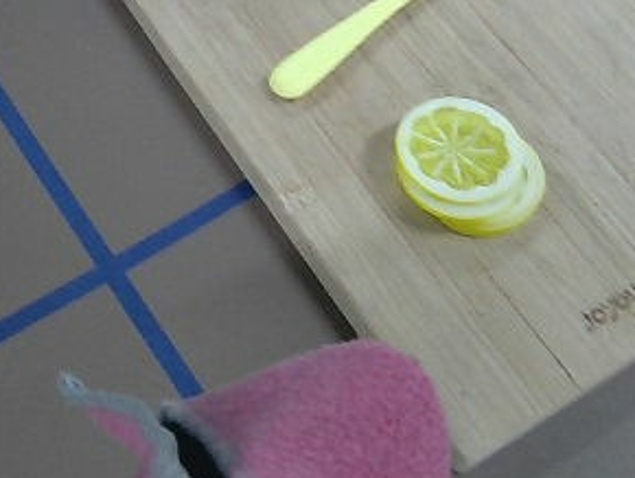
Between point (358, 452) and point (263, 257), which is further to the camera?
point (263, 257)

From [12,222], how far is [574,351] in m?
0.27

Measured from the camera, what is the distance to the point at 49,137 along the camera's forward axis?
505mm

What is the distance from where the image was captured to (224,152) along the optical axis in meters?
0.51

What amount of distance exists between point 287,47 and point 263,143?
6.0 centimetres

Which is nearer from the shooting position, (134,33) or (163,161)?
(163,161)

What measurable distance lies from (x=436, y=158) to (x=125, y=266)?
0.16 metres

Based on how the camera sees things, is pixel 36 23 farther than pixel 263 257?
Yes

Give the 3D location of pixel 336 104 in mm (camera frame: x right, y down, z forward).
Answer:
(9, -68, 515)

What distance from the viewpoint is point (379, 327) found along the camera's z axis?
46.4 centimetres

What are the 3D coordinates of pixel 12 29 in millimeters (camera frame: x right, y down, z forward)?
(-165, -113, 531)

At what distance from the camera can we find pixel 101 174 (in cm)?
49.8

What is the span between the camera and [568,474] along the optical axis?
0.46 m

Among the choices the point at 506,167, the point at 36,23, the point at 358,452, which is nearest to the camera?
the point at 358,452

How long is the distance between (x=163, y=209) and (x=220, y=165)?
3.8 centimetres

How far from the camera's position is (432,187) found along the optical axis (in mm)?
477

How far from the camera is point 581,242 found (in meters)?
0.49

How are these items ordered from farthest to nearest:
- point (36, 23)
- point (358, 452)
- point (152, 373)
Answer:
point (36, 23), point (152, 373), point (358, 452)

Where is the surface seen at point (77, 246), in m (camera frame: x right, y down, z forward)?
(-0.115, 0.004, 0.479)

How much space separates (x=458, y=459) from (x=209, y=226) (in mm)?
157

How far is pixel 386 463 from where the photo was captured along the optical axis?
172 millimetres

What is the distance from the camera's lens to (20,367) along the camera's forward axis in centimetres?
44.9

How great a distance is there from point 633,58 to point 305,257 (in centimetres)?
20.9
